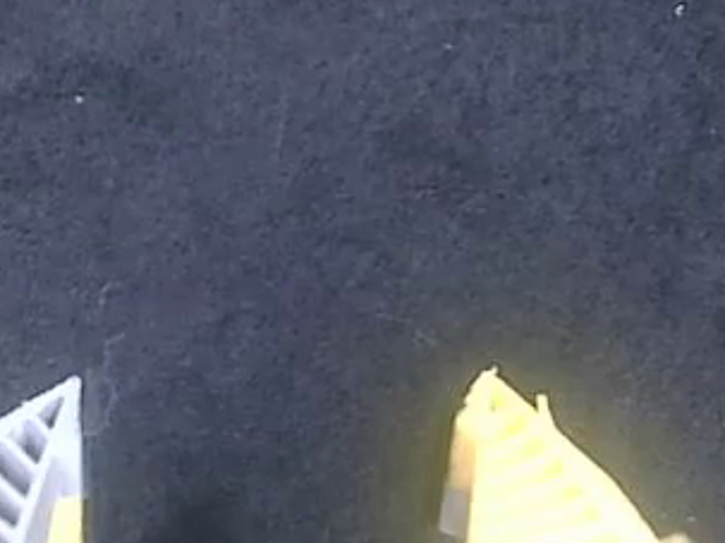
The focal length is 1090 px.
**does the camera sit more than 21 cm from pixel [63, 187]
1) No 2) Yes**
1)

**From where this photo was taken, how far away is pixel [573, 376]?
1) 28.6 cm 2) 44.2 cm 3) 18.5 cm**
3)

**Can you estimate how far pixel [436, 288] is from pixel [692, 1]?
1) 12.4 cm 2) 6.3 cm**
2)

